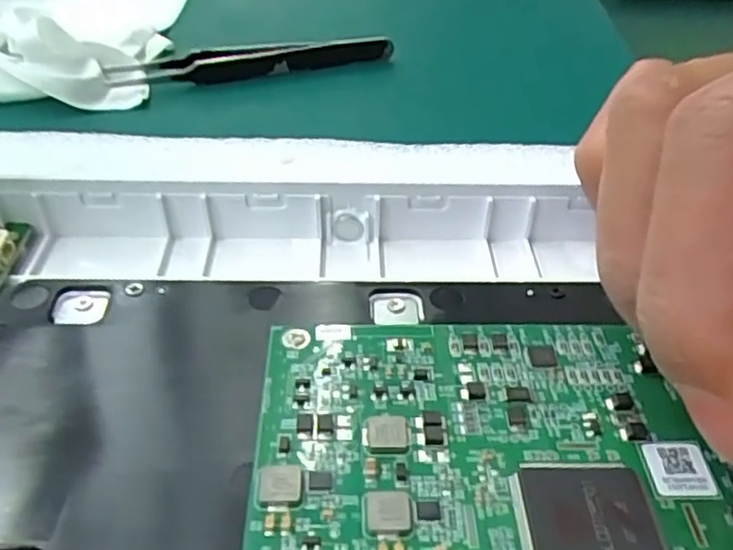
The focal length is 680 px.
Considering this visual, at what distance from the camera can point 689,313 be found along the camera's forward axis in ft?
0.308

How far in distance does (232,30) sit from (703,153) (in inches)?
21.36

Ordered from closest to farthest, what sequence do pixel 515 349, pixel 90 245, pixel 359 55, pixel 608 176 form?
pixel 608 176
pixel 515 349
pixel 90 245
pixel 359 55

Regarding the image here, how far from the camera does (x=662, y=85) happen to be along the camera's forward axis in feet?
0.360

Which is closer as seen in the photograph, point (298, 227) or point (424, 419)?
point (424, 419)

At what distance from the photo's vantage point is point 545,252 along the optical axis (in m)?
0.181

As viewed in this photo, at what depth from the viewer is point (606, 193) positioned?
116mm

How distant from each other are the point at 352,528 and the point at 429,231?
89 millimetres

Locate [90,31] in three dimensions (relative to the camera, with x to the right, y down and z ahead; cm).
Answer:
(-15.5, -13.6, 38.0)

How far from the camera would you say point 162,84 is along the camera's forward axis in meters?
0.266

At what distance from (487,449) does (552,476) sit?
0.038 feet

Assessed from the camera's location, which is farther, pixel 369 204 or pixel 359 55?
pixel 359 55

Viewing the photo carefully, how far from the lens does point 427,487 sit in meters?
0.113

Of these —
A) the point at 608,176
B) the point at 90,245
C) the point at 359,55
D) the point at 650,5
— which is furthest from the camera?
the point at 650,5

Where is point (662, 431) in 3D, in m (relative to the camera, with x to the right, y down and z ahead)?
(0.053, 0.028, 0.122)

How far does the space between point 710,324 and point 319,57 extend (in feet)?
0.730

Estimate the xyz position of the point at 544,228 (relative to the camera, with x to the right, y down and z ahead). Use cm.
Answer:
(4.6, -1.2, 17.7)

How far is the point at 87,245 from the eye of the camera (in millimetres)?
177

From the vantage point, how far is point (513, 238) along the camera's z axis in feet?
0.583

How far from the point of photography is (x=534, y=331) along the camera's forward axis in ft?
0.458

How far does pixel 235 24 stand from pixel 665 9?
33.2 centimetres

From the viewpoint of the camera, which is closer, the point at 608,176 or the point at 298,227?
the point at 608,176

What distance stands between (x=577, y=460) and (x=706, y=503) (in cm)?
2.1
